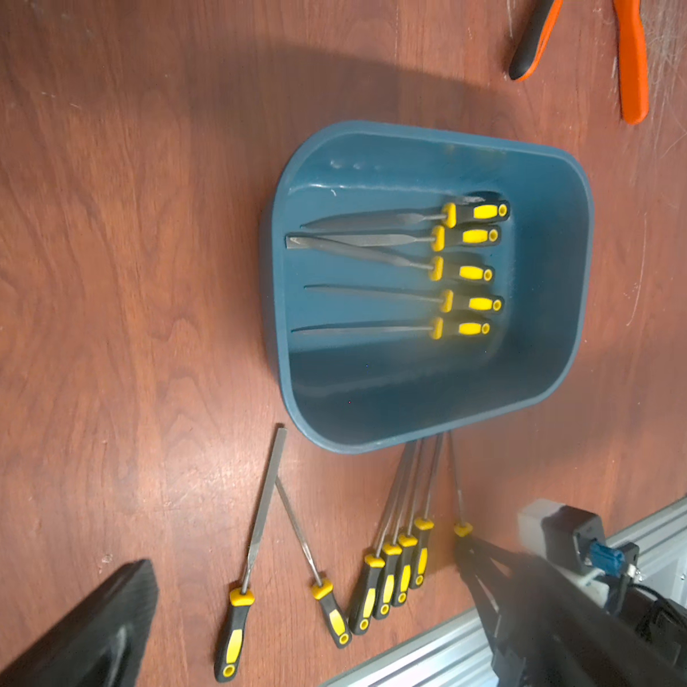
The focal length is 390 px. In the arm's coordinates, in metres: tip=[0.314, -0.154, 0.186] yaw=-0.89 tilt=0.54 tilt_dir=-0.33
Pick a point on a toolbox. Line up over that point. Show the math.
Toolbox: pixel (372, 390)
Where the gripper would land: (212, 389)
Offset right in the image: about 0.114 m
Offset up in the image: about -0.012 m
Image right, in the arm's axes = (cos(yaw), sin(yaw)) = (cos(-0.89), sin(-0.89)) = (0.629, -0.777)
Image up, in the arm's axes = (-sin(yaw), cos(yaw)) = (0.777, 0.629)
Move = offset right * image right + offset up * image up = 0.114 * (0.629, -0.777) + (-0.012) * (0.777, 0.629) = (0.062, -0.096) m
New position = tip + move = (0.314, -0.154) + (0.062, -0.096) = (0.376, -0.250) m
Length of the move = sqrt(0.062^2 + (-0.096)^2) = 0.114 m
Lined up to begin with (within 0.02 m)? 0.114 >= 0.02, so no
